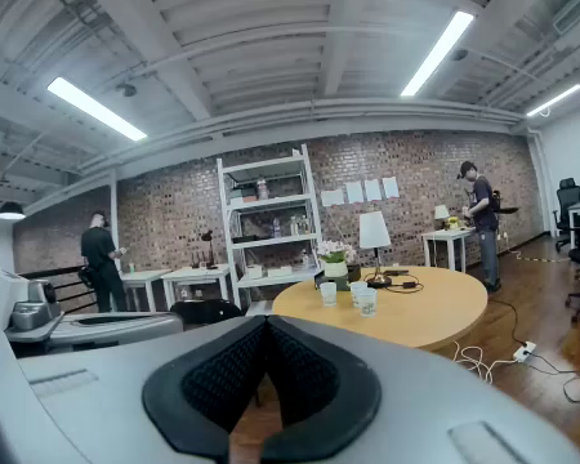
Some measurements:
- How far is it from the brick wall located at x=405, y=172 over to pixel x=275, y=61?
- 2.29 m
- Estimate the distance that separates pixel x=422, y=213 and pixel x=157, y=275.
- 3.73 m
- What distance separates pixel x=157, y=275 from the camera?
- 2.11 m
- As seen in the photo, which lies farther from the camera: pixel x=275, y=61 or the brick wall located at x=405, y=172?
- The brick wall located at x=405, y=172
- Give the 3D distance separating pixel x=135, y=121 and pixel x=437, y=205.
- 4.63 m
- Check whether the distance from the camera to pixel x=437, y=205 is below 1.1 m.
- Nope
